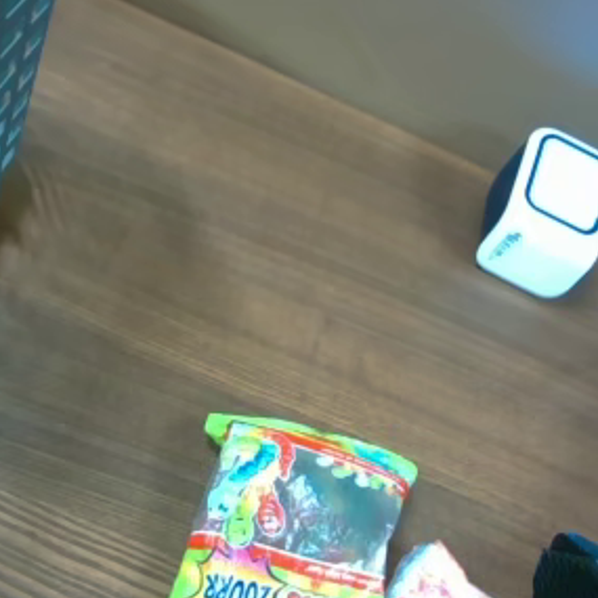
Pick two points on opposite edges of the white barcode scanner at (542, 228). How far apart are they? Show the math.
Actual size ≈ 13.9 cm
Endpoints: (514, 285), (585, 144)
Apparent size = sqrt((585 - 514)^2 + (285 - 144)^2) = 158 px
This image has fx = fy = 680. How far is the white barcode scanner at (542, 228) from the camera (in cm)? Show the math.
Depth = focal length * actual size / apparent size = 680 * 13.9 / 158 = 59.8 cm
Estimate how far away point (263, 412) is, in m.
0.460
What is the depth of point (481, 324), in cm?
57.0
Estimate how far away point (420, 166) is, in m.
0.670
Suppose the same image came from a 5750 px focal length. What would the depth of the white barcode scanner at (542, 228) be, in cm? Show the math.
Depth = focal length * actual size / apparent size = 5750 * 13.9 / 158 = 505.9 cm
